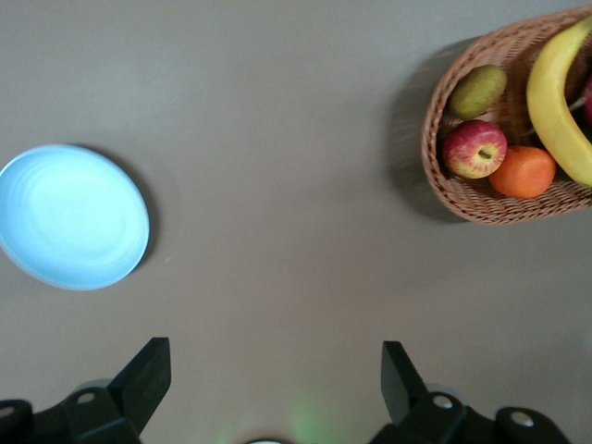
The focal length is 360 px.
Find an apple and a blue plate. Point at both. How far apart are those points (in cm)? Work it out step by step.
Apple: pixel (474, 148), depth ≈ 42.7 cm
Blue plate: pixel (72, 217), depth ≈ 49.0 cm
Difference across the image ≈ 52.9 cm
Depth difference = 49.0 − 42.7 = 6.3 cm
Total distance = √(difference across the image² + depth difference²) = √(52.9² + 6.3²) = 53.3 cm
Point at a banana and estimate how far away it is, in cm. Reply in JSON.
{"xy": [556, 102], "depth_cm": 42.3}
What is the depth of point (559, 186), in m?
0.493
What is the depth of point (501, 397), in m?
0.669
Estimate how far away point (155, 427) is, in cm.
63.3
